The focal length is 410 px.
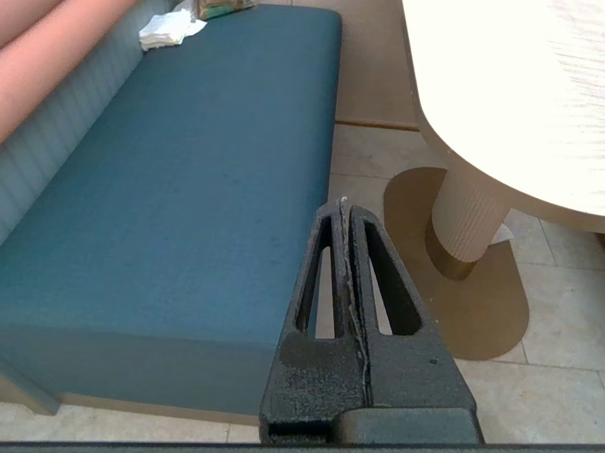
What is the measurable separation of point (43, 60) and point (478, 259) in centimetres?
109.6

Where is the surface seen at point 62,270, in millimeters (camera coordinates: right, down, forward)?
(-369, 67, 639)

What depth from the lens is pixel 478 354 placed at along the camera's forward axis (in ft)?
3.48

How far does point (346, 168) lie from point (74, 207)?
1.02 m

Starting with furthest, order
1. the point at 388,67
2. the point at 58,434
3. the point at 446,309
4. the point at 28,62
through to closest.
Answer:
the point at 388,67
the point at 446,309
the point at 58,434
the point at 28,62

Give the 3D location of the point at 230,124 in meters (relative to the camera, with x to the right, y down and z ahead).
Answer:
(-0.154, -0.222, 0.903)

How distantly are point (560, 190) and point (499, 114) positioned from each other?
0.12 meters

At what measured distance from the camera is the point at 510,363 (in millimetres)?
1077

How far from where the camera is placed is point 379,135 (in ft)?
5.61

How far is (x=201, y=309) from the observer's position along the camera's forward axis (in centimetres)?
60.0

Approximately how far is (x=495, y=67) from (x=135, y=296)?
0.57 meters

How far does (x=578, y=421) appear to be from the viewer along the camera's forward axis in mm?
985

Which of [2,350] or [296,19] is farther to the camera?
[296,19]

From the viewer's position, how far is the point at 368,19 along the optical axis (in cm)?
142.4

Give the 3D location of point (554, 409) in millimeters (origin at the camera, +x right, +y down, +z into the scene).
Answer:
(621, 452, 1002)

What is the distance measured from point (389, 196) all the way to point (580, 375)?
75.0 centimetres

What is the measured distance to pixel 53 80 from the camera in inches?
26.18

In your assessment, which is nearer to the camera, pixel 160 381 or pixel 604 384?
pixel 160 381

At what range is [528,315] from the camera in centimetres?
114.5

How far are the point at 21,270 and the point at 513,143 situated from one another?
69.4cm

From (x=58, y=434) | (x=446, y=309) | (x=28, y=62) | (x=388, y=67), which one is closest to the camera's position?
(x=28, y=62)

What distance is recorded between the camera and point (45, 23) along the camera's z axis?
0.65 meters

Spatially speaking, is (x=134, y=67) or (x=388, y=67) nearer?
(x=134, y=67)
